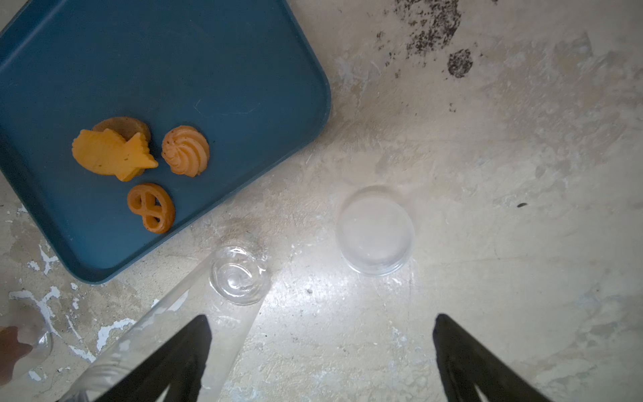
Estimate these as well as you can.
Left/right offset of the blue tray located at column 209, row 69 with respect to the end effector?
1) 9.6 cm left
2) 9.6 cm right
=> 1)
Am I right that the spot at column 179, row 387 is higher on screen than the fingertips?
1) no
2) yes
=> 1)
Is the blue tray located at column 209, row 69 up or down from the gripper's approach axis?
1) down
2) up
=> 2)
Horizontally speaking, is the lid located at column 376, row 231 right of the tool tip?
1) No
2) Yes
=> 2)
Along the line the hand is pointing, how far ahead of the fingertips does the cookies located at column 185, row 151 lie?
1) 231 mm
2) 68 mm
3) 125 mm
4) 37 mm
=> 3)
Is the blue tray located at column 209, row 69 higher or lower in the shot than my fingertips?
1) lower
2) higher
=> 2)
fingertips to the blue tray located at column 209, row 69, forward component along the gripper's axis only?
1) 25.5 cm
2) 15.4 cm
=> 2)
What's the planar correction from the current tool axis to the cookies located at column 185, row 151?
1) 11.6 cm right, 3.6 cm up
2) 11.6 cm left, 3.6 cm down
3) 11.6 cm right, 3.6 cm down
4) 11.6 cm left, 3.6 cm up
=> 4)
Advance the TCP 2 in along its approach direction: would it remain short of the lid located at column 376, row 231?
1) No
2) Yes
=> 2)
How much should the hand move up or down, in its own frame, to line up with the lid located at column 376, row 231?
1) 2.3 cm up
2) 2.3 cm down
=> 2)
